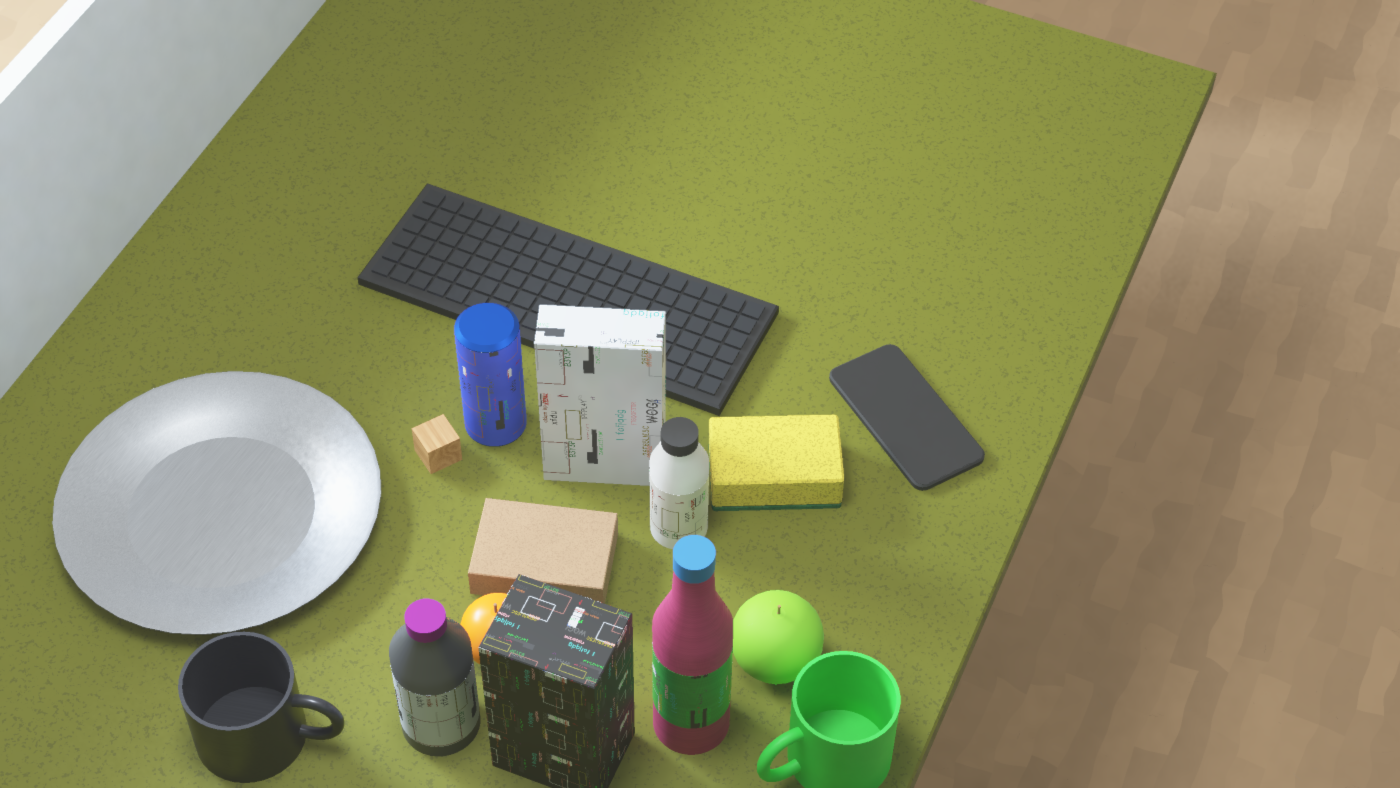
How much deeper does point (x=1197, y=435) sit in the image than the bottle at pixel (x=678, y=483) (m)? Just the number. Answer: 0.94
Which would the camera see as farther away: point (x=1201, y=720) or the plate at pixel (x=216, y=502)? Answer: point (x=1201, y=720)
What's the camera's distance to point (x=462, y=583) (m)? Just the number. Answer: 1.84
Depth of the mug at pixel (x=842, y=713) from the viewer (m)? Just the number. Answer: 1.76
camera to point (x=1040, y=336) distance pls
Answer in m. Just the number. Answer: 2.01
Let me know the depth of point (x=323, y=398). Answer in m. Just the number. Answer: 1.93
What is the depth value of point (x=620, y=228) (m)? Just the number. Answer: 2.09
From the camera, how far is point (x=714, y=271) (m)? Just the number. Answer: 2.06
